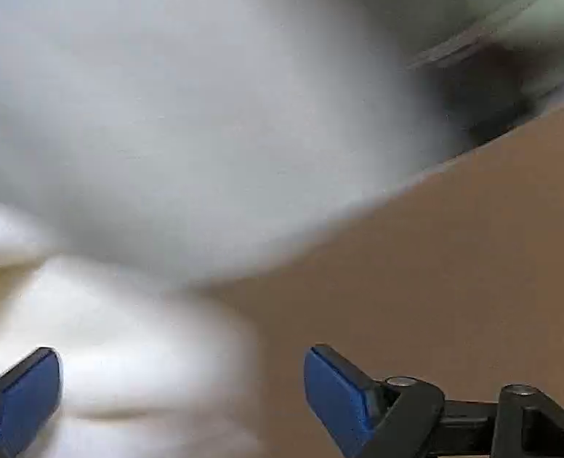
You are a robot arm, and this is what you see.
Query: please estimate depth for the spot at pixel [75, 217]
A rough figure will do. Reply in plain English.
Result: 87 centimetres, roughly.
Query: From the spot at pixel [97, 256], how far is the spot at pixel [75, 217]? A rough figure will do. Reply in plain English.
Result: I'd say 8 centimetres.
Query: Please report the distance between the lens and the spot at pixel [97, 256]. A rough figure will do. Reply in plain English.
Result: 89 centimetres or so.
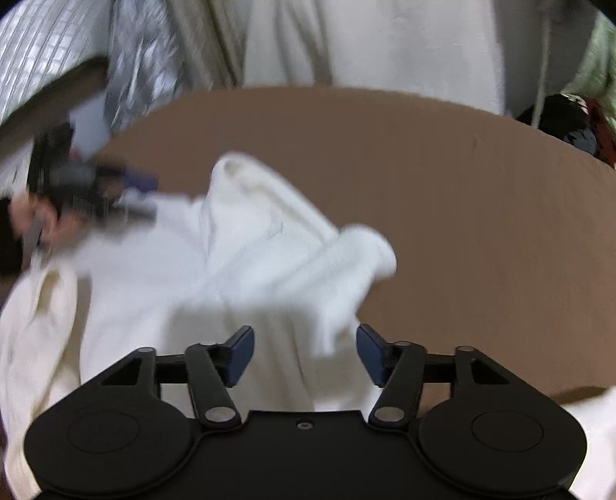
Query: please estimate depth for the spot at pixel [364, 192]
A rough figure will do. Reply in plain English.
Result: 32 centimetres, roughly.
Query: From the spot at pixel [189, 194], how far is the spot at pixel [410, 404]? A rough figure will do. Reply in plain English.
Result: I'd say 39 centimetres.
Query: Please report the distance between the lens and the spot at pixel [165, 157]. A rough figure will do. Reply in plain English.
Result: 48 centimetres or so.
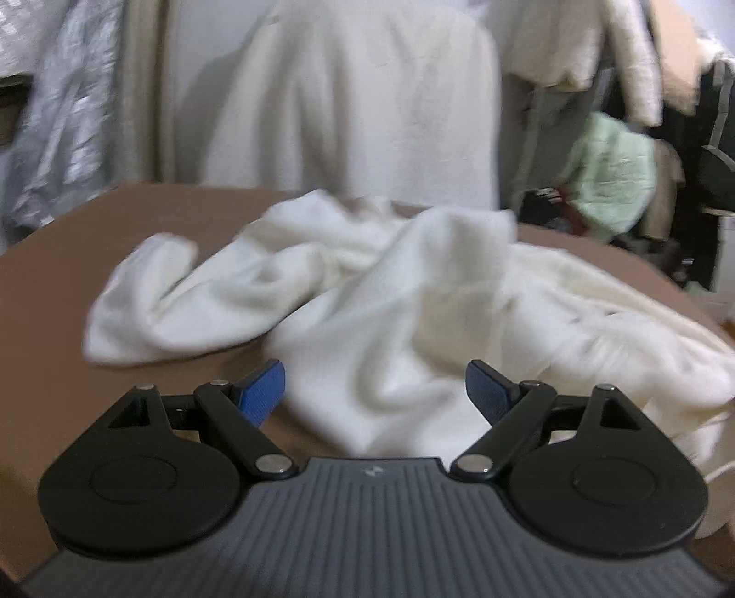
Query: please estimate depth for the spot at pixel [140, 211]
A rough figure will do. Reply in plain English.
Result: 49 centimetres, roughly.
Query: From the spot at pixel [547, 127], how far is the spot at pixel [439, 40]? A rough figure will do. Reply in plain English.
Result: I'd say 46 centimetres.
Query: Please report the distance between the lens and the spot at pixel [357, 193]. A rough figure will do. Reply in plain English.
Result: 81 centimetres or so.
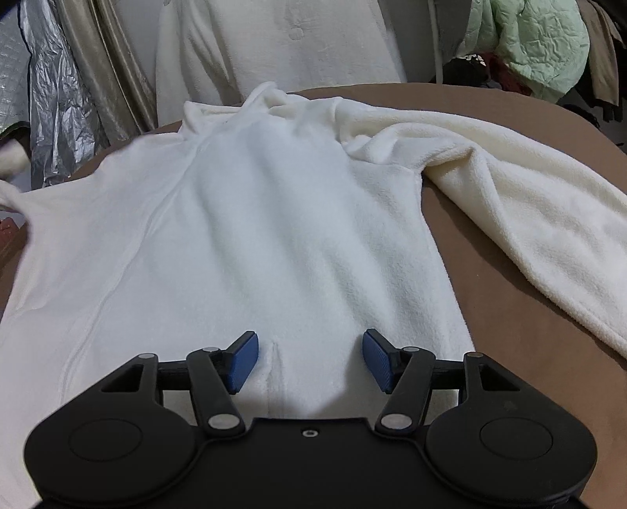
Query: please estimate depth for the spot at pixel [114, 134]
A rough figure will do. Reply in plain English.
Result: 104 centimetres, roughly.
Query: From the spot at pixel [237, 92], how far is the spot at pixel [330, 385]? A rough figure will do. Reply in plain English.
Result: I'd say 89 centimetres.
Query: Please report the distance between the lens and the spot at pixel [287, 394]. A rough figure will do. Reply in plain English.
Result: 13 centimetres or so.
